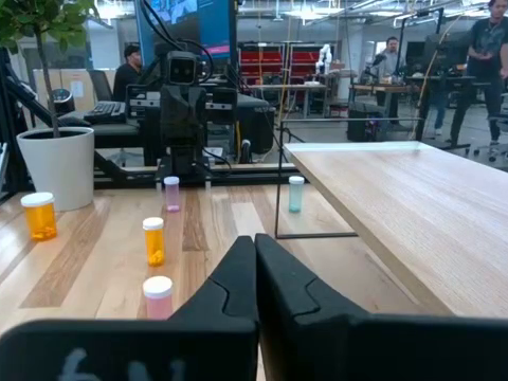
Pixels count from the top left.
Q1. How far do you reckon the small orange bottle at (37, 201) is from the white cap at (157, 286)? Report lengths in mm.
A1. My estimate is 301 mm.

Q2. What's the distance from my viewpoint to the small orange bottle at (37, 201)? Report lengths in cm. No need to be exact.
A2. 51 cm or so.

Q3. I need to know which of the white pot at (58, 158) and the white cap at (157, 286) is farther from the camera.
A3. The white pot lies farther out.

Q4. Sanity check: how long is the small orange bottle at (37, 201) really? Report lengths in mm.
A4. Probably 73 mm.

